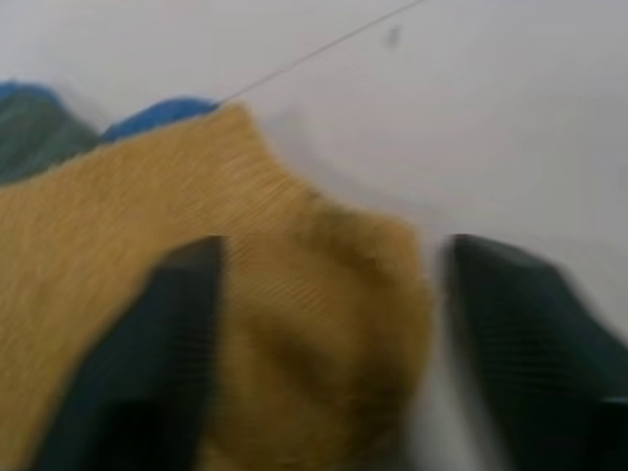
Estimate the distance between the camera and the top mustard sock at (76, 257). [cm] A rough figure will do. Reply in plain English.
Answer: Depth: 11 centimeters.
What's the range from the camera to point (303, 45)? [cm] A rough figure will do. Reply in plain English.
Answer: Estimated at 17 centimeters.
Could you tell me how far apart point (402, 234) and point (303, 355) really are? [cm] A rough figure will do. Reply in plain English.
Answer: 3 centimeters or so.
